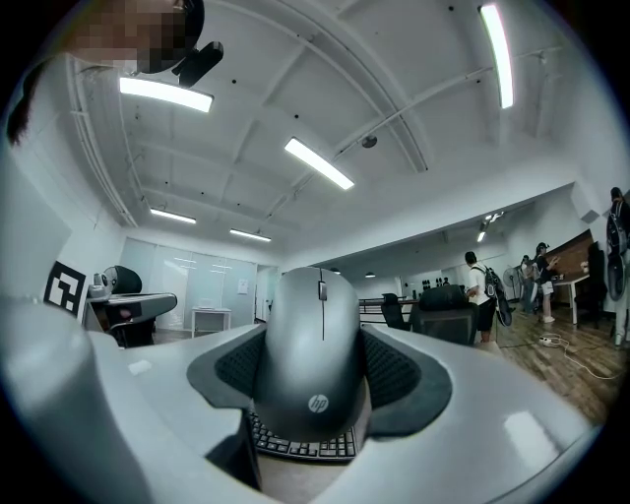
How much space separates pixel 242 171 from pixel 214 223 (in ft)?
9.233

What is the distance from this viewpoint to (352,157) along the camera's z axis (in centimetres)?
263.7

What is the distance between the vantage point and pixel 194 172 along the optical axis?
9.048 feet

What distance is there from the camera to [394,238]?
2.831 meters

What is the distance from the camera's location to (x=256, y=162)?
282.6 centimetres

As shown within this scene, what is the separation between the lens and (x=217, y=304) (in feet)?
13.580

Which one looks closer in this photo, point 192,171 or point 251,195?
point 192,171

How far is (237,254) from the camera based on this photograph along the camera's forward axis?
16.472 feet

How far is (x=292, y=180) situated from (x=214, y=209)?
2573 millimetres

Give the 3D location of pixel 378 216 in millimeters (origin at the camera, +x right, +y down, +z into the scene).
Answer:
(1435, -814, 3169)

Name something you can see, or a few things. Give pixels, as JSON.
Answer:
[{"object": "grey mouse", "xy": [313, 346]}]

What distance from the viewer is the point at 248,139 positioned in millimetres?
2254

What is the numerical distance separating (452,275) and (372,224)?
392.2 centimetres

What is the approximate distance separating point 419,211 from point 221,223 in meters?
5.939

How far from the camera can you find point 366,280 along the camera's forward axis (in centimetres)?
596.3

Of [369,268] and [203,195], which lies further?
[369,268]

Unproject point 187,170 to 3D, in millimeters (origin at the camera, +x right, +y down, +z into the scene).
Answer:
(-3076, -1956, 2646)

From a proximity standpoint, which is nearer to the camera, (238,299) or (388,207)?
(388,207)
